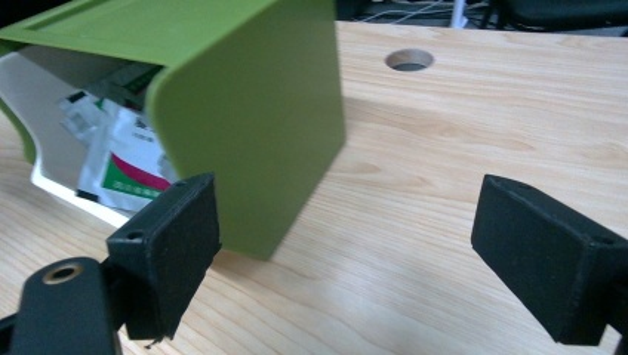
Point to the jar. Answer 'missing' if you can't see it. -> missing
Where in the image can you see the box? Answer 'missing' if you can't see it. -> (252, 111)
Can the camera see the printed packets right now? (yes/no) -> Yes.
